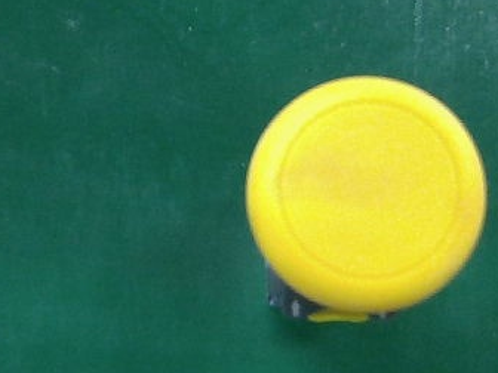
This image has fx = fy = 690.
the yellow button est. width (millimeters) = 46
